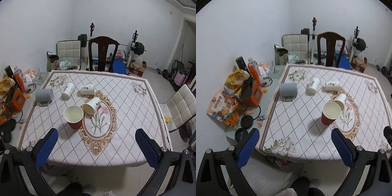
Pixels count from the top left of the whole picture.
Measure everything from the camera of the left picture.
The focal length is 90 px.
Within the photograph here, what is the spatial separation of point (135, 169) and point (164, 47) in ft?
10.00

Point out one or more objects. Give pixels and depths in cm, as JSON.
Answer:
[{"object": "grey mug", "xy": [44, 95], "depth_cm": 49.4}, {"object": "red cup", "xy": [74, 117], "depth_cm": 39.4}, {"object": "tablecloth", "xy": [127, 120], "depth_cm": 50.9}, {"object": "white paper cup", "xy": [92, 105], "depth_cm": 47.6}]

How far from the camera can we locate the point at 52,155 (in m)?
0.34

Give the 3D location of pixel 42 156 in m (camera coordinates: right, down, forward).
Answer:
(-0.055, 0.058, 0.067)

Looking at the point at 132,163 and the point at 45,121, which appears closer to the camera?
the point at 132,163

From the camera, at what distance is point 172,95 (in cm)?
192.2

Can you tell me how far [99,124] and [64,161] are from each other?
0.854 feet

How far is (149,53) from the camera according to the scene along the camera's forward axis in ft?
7.14

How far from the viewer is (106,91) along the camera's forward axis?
0.66 metres

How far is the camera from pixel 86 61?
241.4cm

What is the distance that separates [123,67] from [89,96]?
1.58 m

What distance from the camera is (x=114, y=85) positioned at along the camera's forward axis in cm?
70.2

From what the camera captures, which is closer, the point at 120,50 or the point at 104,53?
the point at 104,53

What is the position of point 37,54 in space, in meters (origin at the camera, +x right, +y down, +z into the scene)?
(-0.693, -0.526, 0.830)

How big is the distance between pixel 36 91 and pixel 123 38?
7.641 ft

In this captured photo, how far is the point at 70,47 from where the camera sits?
128.5cm

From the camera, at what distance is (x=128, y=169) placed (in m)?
0.84

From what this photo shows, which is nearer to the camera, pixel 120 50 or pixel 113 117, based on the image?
pixel 113 117
